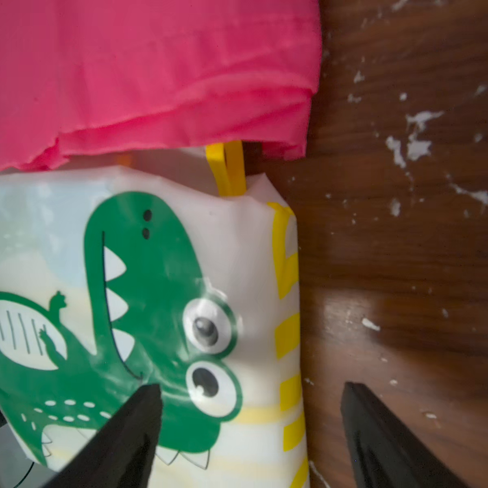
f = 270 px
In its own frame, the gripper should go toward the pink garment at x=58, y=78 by 70mm to the left and 94mm up.
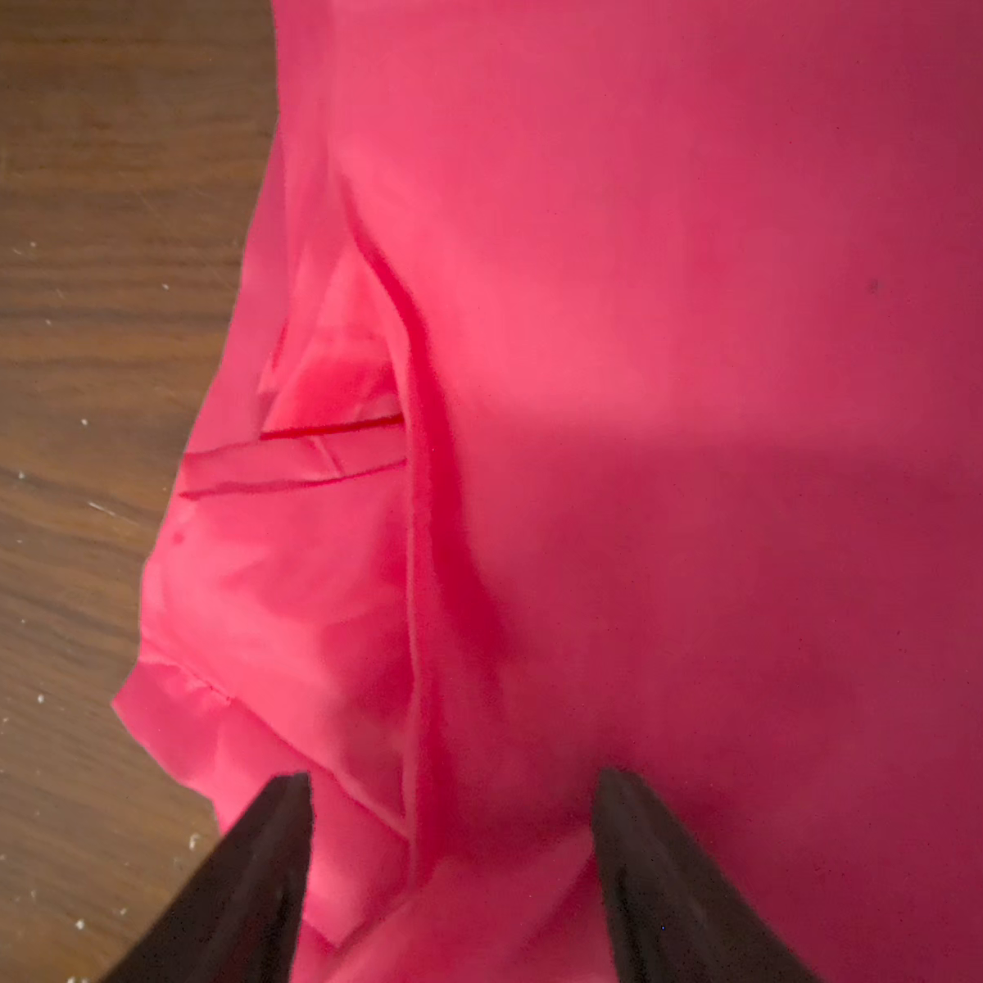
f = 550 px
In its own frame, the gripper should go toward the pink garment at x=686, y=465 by 39mm to the right and 51mm up.
